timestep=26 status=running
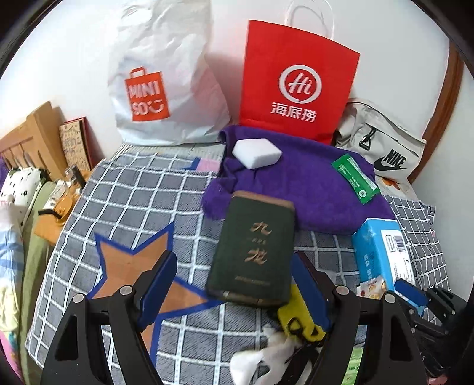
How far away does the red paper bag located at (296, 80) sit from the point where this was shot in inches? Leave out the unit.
10.8
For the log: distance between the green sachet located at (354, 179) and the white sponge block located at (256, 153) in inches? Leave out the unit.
9.3
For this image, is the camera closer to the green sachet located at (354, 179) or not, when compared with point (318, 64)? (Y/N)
N.
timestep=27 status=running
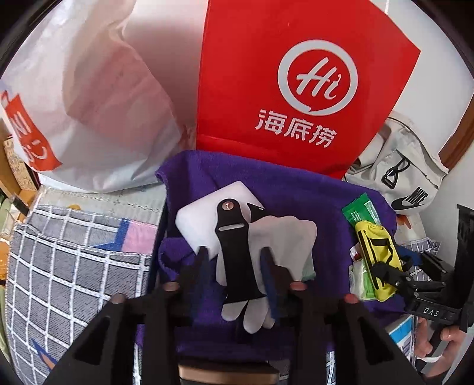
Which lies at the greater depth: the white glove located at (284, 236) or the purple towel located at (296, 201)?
purple towel
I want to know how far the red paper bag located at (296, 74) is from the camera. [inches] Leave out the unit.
5.0
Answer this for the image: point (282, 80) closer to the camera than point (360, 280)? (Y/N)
Y.
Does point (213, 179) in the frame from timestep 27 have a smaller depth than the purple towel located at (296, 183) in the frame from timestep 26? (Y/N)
Y.
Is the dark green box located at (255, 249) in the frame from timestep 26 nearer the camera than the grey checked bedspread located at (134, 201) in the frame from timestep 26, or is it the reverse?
dark green box
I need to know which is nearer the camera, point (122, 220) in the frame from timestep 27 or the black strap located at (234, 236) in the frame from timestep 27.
black strap located at (234, 236) in the frame from timestep 27
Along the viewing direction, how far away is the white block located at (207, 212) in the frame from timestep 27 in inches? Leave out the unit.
6.2
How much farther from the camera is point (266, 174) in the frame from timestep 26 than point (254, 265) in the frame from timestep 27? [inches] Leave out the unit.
7.4
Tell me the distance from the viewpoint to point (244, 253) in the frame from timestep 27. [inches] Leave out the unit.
5.4
